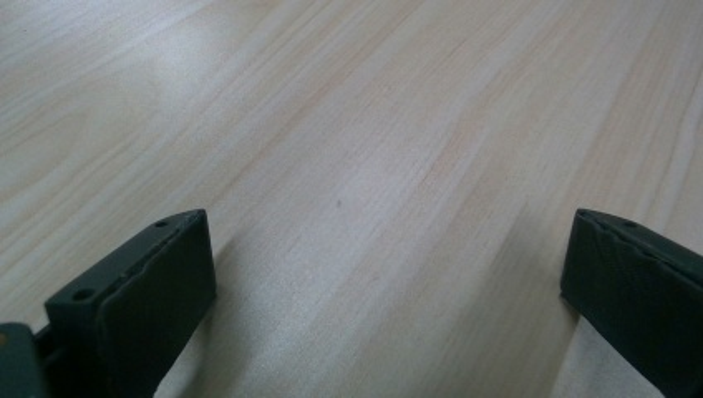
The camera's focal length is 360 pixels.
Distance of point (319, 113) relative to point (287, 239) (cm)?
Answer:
The segment joining point (287, 239) and point (319, 113) has a length of 4.7 cm.
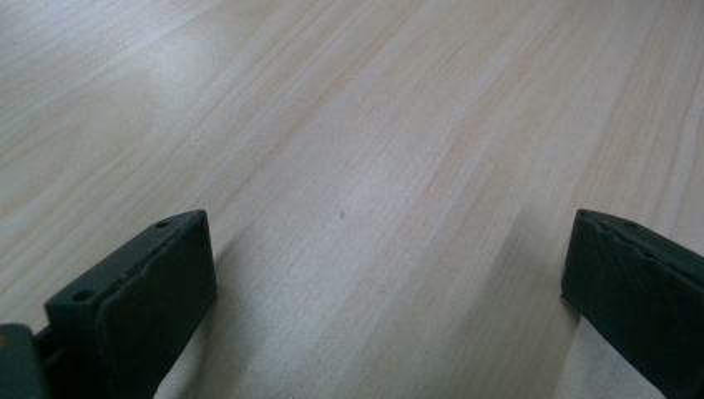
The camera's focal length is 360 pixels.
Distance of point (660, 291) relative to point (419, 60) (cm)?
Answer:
The segment joining point (419, 60) and point (660, 291) has a length of 10.5 cm.
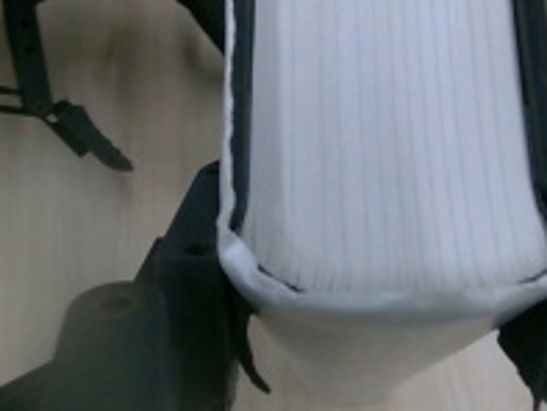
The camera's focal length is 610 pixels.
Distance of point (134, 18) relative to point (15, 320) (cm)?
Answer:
The segment joining point (15, 320) and point (134, 18) has a length of 17.1 cm.
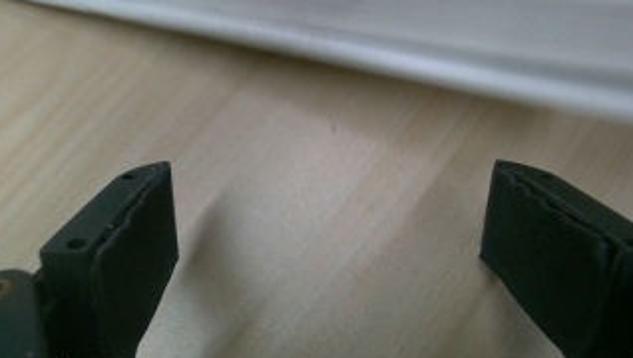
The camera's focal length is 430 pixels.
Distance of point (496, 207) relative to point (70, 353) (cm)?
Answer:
The segment joining point (70, 353) and point (496, 207) has a length of 8.0 cm.
